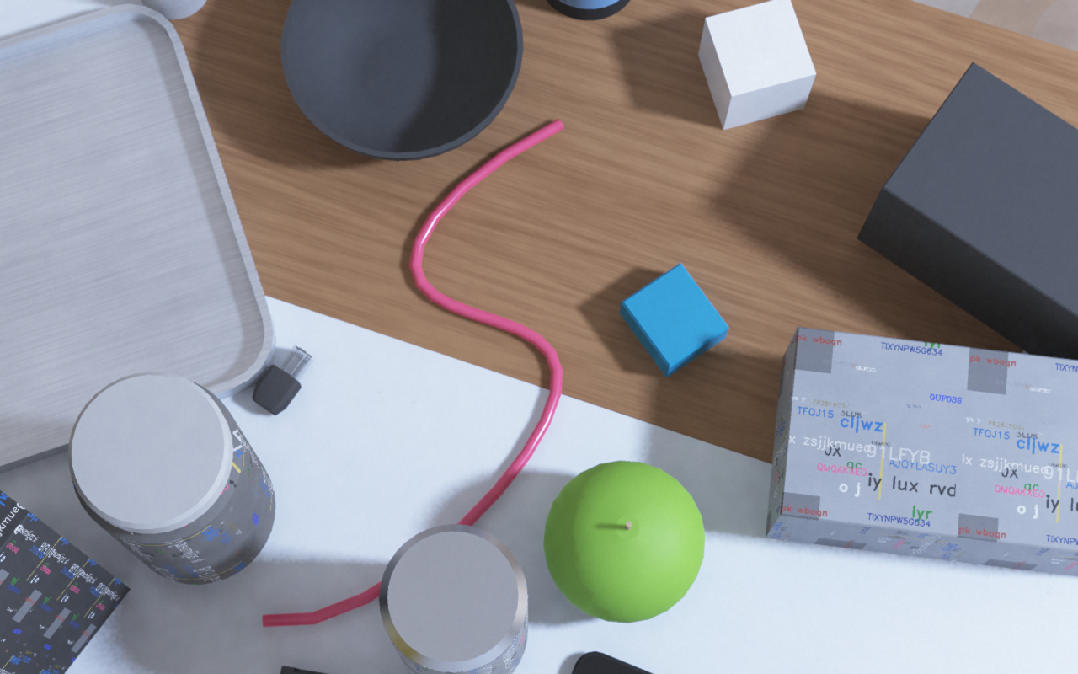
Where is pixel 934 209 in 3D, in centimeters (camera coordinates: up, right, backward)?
(6.3, 19.4, -95.4)

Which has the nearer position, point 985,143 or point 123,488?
point 123,488

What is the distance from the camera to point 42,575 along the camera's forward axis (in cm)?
84.5

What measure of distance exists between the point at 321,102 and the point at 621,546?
0.975ft

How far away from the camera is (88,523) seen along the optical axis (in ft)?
3.247

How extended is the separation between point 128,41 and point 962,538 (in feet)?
1.691

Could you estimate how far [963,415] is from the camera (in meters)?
0.942

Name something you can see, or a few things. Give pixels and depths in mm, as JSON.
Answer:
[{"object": "bowl", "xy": [402, 71], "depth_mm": 1054}, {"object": "block", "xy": [673, 319], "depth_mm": 998}]

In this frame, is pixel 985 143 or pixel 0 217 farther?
pixel 0 217

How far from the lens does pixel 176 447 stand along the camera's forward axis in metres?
0.852

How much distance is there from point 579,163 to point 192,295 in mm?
218

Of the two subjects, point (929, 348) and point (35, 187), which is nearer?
point (929, 348)

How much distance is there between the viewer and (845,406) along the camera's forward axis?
943 mm

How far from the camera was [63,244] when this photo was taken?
3.370ft

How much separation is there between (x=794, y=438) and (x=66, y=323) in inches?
15.08

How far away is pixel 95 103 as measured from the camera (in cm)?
104.9

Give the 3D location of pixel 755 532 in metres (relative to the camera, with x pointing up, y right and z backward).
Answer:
(-0.100, 0.111, -0.990)

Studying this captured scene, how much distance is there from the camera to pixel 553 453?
3.284ft
